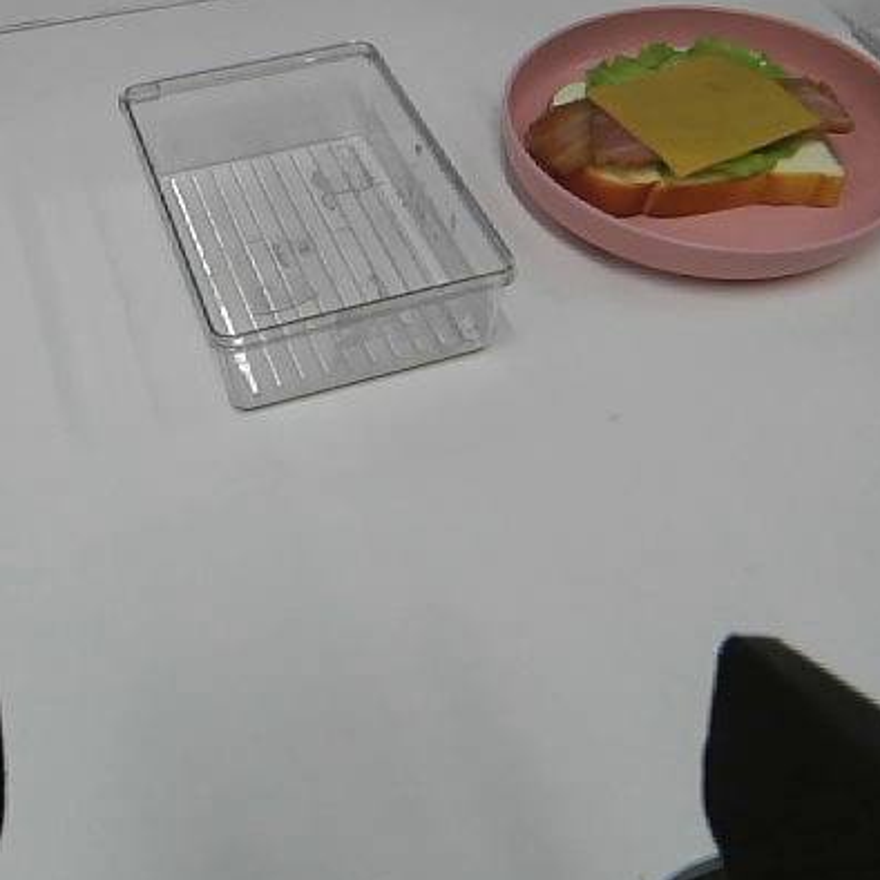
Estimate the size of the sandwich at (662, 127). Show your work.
Real size: about 16.5 cm
Edge pixels: (525, 136), (850, 116)
Size in the image = sqrt((850 - 525)^2 + (136 - 116)^2) = 326 px
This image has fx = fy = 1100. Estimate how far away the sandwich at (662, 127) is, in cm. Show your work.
Distance from the camera = focal length * real size / size in the image = 1100 * 16.5 / 326 = 55.7 cm
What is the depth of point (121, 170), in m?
0.581
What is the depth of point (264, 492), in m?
0.445
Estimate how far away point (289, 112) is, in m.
0.581
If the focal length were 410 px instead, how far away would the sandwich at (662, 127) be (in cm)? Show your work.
Distance from the camera = focal length * real size / size in the image = 410 * 16.5 / 326 = 20.8 cm
